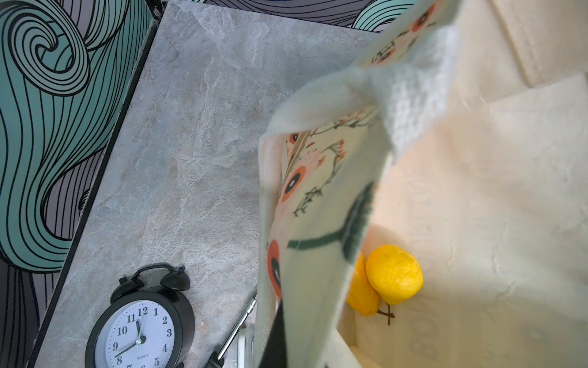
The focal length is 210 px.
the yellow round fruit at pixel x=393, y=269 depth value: 8.7 inches.
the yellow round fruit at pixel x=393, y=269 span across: 2.1 inches.
